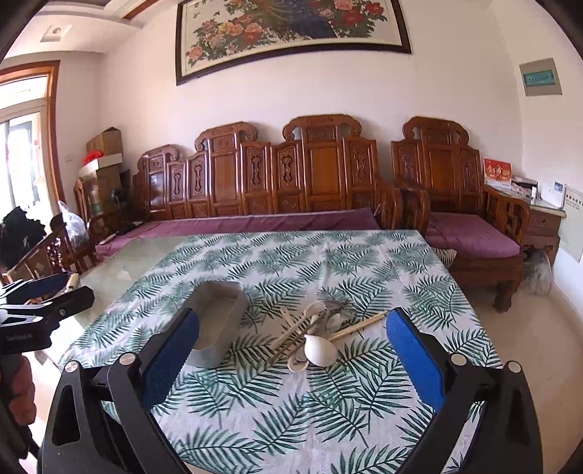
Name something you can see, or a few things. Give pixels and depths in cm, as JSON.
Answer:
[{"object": "worktop", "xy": [294, 425], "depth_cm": 24.3}]

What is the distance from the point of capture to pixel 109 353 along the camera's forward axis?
1.151 ft

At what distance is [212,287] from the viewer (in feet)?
1.724

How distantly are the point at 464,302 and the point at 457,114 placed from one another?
4.895ft

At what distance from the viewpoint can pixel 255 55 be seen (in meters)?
1.290

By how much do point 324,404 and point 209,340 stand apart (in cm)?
25.9

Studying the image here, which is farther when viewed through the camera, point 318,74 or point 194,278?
point 318,74

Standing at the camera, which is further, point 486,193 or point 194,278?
point 486,193

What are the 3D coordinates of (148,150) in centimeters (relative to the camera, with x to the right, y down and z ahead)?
(-131.6, -81.7, 173.1)

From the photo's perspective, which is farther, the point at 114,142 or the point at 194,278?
the point at 114,142

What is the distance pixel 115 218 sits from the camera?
1594 millimetres

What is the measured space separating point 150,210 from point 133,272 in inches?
53.70

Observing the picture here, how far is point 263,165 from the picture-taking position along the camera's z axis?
1.536m

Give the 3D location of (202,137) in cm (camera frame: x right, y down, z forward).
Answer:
(-69.2, -77.5, 158.0)

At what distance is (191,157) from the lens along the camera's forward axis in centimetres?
164.6

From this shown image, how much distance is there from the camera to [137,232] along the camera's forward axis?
1548 millimetres

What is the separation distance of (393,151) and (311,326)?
1.336 m

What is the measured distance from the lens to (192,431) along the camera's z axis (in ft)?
0.738
